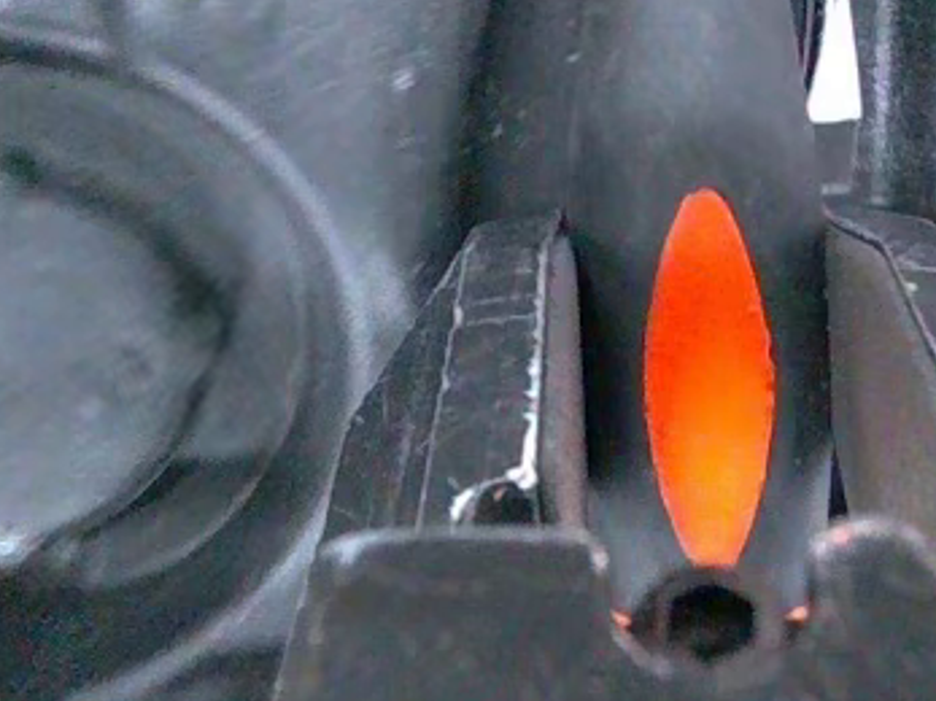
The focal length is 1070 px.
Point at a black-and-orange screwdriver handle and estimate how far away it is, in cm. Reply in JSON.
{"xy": [697, 84], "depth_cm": 9.4}
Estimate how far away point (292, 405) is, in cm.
8.8
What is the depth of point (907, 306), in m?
0.081
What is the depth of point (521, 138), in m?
0.095
